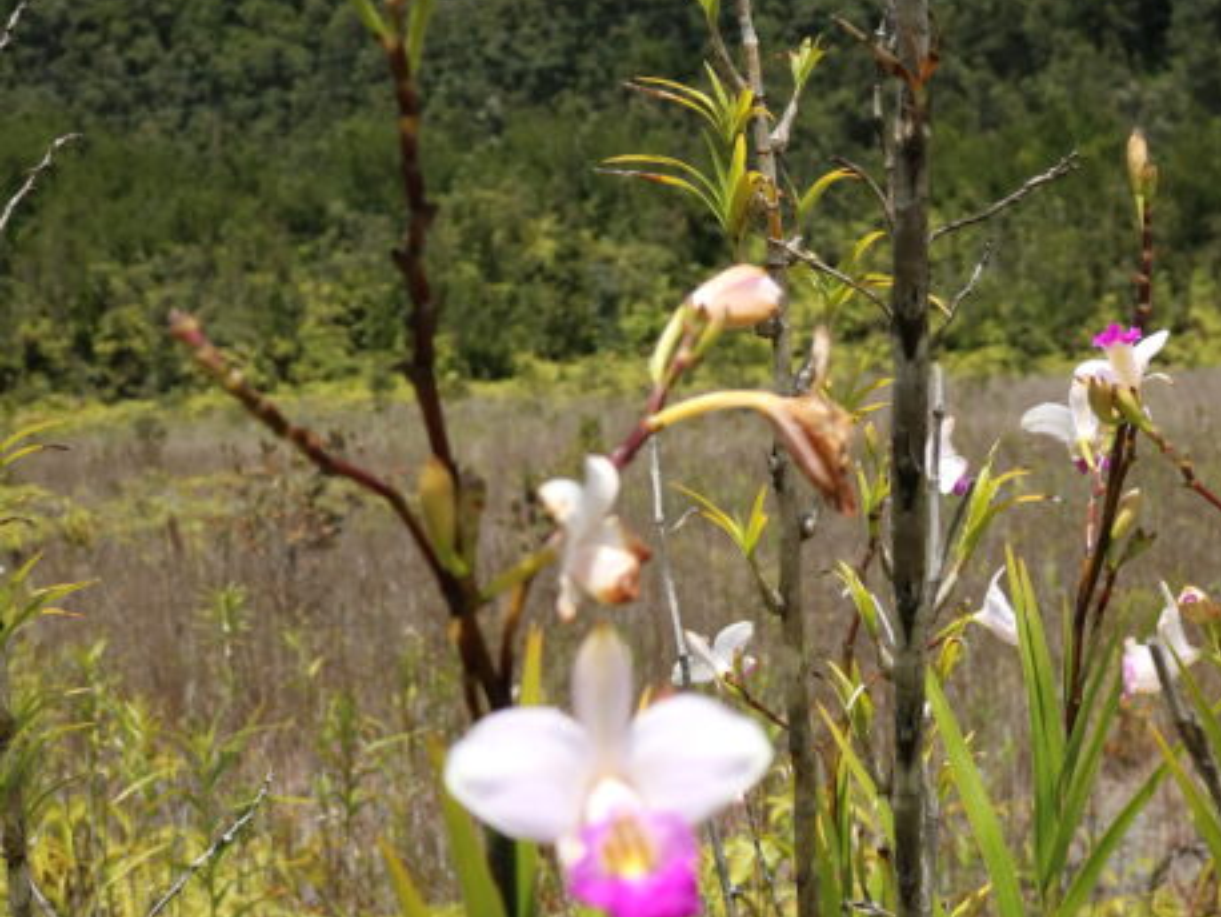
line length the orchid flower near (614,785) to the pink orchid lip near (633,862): 1.9 cm
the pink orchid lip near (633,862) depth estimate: 41.0 cm
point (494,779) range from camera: 40.6 cm
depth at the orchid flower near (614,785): 42.0 cm
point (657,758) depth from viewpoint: 41.9 cm
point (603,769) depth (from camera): 42.4 cm
